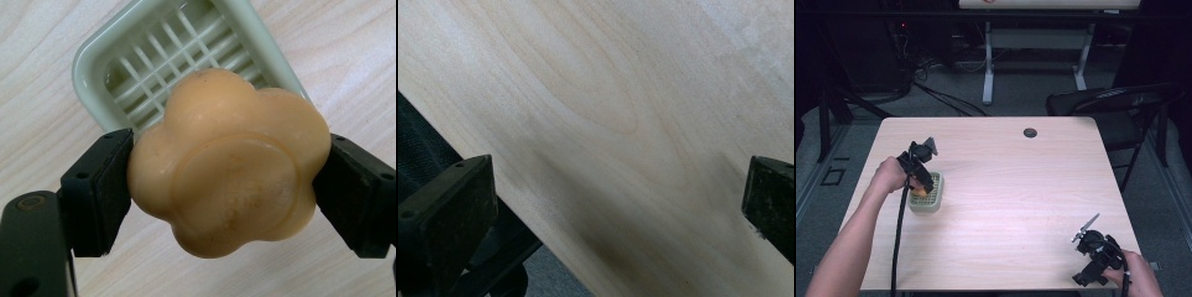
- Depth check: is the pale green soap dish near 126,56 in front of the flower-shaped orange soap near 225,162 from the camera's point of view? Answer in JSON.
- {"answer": false}
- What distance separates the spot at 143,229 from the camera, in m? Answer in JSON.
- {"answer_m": 0.178}
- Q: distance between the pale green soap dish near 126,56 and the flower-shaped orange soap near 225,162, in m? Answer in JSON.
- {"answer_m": 0.082}
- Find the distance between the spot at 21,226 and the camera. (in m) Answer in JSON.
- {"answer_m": 0.061}
